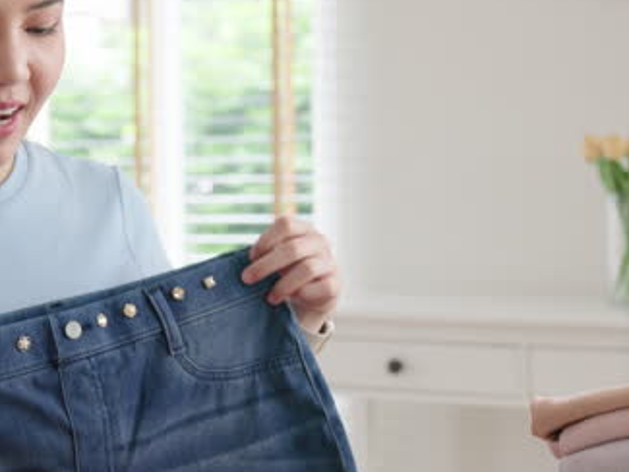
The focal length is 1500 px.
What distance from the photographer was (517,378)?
314 centimetres

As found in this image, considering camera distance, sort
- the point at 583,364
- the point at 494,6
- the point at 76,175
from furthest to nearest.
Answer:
the point at 494,6 → the point at 583,364 → the point at 76,175

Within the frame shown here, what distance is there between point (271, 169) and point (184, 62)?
1.45 feet

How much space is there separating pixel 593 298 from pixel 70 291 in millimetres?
2094

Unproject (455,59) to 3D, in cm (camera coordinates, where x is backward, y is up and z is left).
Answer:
(-375, 44, -35)

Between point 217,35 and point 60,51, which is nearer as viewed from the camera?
point 60,51

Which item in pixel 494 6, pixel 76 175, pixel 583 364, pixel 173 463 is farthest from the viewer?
pixel 494 6

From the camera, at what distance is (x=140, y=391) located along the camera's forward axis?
1468 mm

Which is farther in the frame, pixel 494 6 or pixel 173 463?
pixel 494 6

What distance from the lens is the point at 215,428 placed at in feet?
4.97

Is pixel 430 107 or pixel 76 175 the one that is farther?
pixel 430 107

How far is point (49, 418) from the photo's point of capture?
4.61 ft

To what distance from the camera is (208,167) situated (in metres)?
4.11

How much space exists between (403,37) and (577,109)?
0.50 m

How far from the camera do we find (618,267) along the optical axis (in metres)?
3.29

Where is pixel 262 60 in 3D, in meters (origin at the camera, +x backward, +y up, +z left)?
(-4.01, 0.47, 0.14)

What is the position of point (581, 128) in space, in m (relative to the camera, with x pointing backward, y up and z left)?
(-3.59, 0.26, -0.63)

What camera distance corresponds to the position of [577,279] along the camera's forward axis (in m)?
3.59

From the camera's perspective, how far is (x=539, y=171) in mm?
3643

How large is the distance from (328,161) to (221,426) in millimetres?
2422

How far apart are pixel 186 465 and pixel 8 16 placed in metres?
0.49

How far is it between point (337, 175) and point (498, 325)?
2.93 feet

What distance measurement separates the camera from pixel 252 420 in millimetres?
1545
